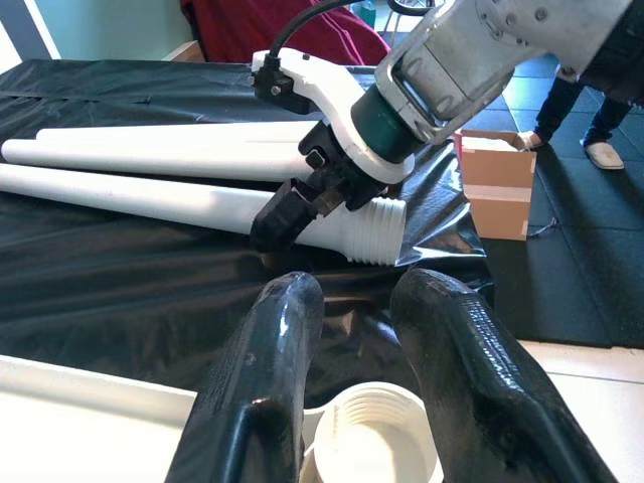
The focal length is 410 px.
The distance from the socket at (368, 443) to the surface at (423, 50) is 21 cm.
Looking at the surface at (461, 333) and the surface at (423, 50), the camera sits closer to the surface at (461, 333).
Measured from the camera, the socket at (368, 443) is 20 cm away.
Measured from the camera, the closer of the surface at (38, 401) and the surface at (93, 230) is the surface at (38, 401).
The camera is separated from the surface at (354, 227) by 30 cm.
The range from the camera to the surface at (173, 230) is 36 cm.
